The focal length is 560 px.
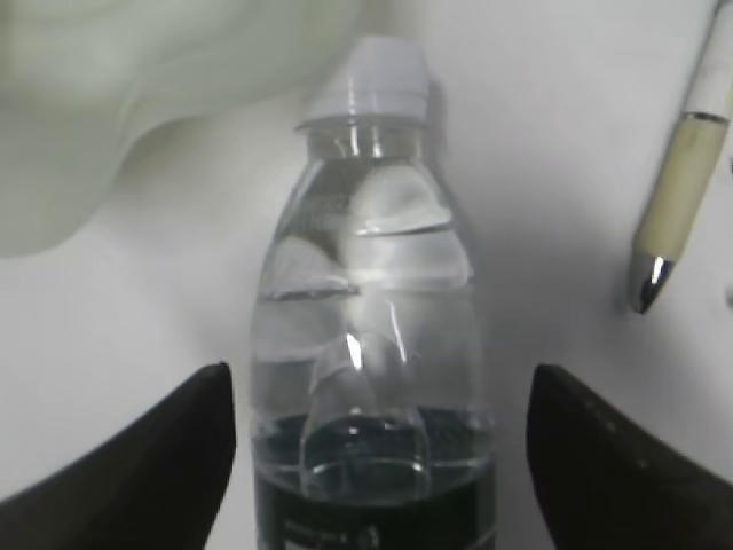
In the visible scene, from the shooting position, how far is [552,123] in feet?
0.534

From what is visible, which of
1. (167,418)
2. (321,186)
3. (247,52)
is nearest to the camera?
(167,418)

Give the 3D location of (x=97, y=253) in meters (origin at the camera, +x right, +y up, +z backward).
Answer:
(-0.084, 0.000, -0.177)

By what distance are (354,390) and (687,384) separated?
10.9 cm

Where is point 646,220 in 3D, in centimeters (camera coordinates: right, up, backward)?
(7.8, 0.9, -15.9)

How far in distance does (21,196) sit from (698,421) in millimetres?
195

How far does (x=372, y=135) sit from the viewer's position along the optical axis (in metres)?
0.127

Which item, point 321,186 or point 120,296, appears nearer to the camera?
point 321,186

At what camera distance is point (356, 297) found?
0.124 meters

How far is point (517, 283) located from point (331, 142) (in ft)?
0.245

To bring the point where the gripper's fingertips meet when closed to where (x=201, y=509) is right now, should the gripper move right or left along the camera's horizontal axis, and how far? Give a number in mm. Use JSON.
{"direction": "left", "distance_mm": 32}

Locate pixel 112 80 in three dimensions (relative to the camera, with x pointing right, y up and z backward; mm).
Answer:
(-75, 51, -167)

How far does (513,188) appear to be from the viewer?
0.166m

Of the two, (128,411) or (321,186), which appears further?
(128,411)

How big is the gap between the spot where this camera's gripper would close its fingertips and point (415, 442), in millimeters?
12

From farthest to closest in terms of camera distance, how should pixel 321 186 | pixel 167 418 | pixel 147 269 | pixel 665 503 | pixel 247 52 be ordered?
pixel 147 269 → pixel 247 52 → pixel 321 186 → pixel 167 418 → pixel 665 503

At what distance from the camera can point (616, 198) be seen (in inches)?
6.45

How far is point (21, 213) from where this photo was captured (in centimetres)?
13.4

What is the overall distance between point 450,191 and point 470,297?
3.2 centimetres

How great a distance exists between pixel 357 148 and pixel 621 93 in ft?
0.275

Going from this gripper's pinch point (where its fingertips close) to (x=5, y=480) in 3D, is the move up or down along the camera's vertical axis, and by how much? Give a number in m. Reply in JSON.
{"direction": "down", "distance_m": 0.043}

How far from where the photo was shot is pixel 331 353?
0.123 metres

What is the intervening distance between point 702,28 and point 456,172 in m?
0.077

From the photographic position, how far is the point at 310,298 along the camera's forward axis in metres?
0.126

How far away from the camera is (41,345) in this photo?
18.2 cm

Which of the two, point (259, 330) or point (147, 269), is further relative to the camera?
point (147, 269)

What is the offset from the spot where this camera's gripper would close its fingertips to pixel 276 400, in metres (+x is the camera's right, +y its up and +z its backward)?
(-0.023, -0.002, -0.011)
